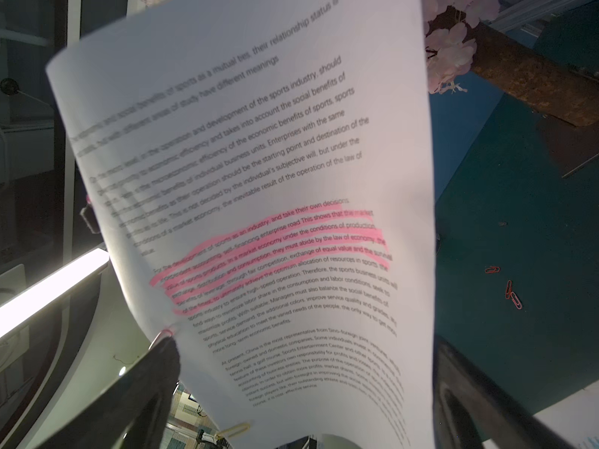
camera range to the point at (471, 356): 438 mm
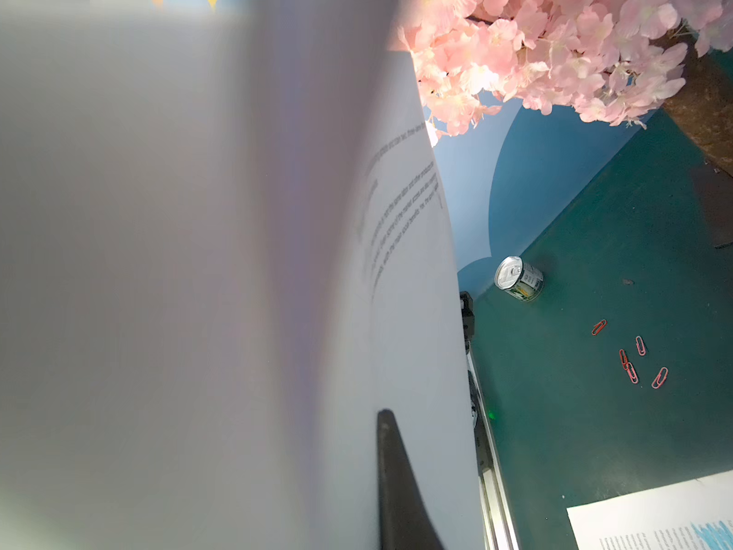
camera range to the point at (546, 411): 533 mm
